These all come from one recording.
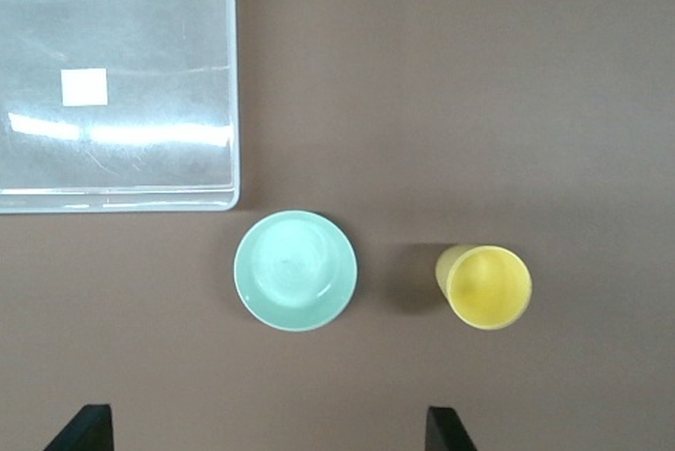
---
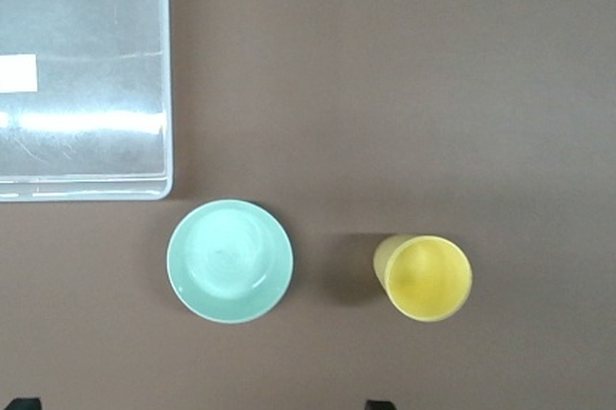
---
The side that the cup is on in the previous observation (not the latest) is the right.
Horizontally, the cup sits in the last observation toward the right.
